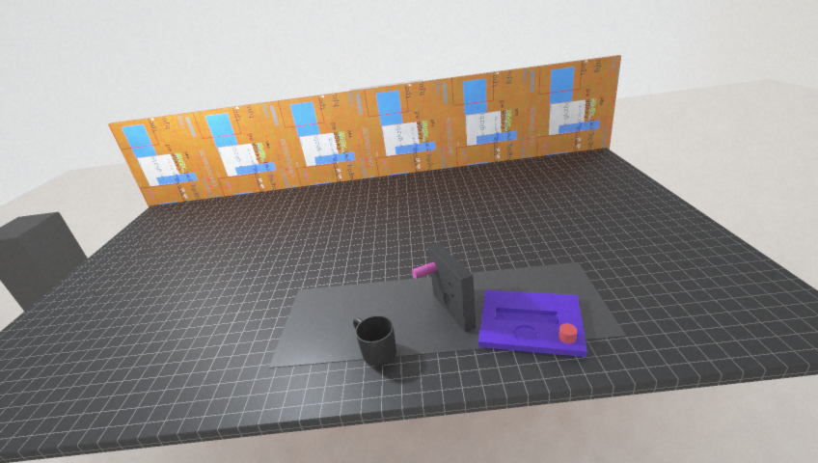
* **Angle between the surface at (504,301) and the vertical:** 90°
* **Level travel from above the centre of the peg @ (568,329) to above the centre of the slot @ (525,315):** 9.0 cm
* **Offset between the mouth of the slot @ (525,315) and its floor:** 1.1 cm
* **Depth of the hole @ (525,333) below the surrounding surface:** 0.5 cm
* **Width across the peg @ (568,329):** 2.9 cm
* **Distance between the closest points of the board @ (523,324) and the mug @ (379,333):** 15.7 cm
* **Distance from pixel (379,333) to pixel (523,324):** 28.2 cm
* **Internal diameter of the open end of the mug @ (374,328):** 6.7 cm
